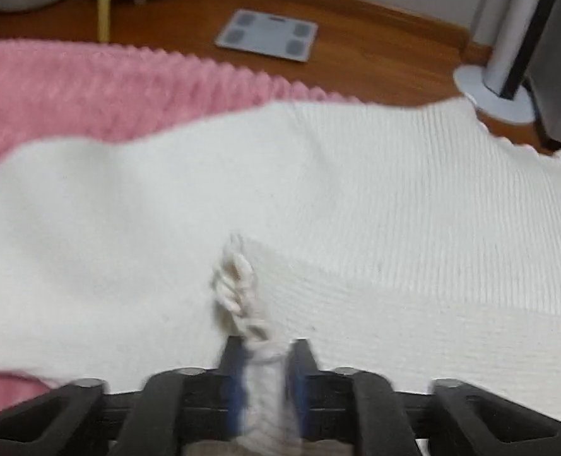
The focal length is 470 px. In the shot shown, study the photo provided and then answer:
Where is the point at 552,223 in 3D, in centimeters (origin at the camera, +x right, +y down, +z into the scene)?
(15.7, -0.3, 24.0)

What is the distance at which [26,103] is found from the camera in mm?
250

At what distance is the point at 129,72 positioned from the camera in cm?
27.9

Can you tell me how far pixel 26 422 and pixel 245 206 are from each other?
150mm

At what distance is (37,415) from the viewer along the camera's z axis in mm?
78

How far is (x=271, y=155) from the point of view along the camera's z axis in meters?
0.232

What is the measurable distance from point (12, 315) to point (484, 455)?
173mm

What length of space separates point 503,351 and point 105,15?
131.9 cm

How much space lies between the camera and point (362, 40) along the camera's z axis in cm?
136.9

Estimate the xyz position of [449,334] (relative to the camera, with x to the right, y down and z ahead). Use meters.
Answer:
(0.073, 0.045, 0.190)

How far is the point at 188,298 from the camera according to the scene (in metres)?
0.184

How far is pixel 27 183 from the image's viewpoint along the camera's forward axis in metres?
0.191

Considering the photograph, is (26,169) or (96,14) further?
(96,14)

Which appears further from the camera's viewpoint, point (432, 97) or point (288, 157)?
point (432, 97)

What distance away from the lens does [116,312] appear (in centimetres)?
17.4

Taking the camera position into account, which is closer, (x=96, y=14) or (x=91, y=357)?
(x=91, y=357)

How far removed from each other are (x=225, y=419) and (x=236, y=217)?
0.122 meters
